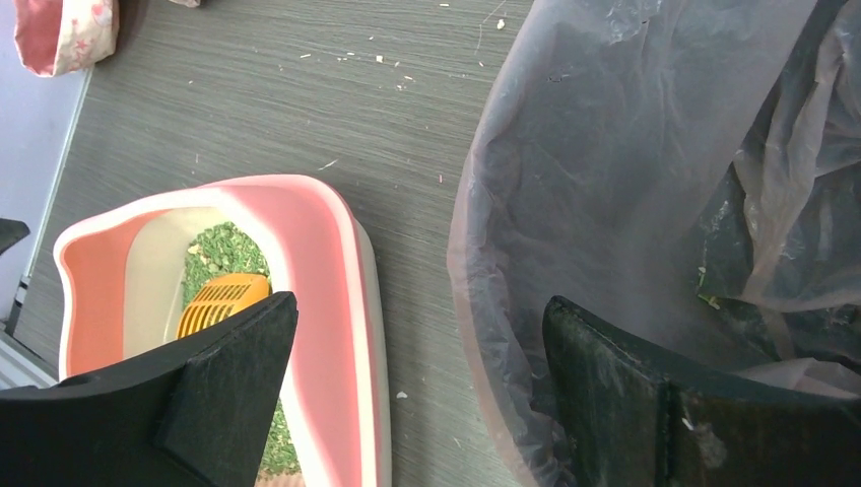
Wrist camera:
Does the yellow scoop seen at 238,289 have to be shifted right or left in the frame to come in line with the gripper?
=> right
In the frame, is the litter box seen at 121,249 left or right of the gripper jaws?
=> left
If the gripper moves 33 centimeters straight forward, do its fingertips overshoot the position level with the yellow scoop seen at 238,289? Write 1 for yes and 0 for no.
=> 1
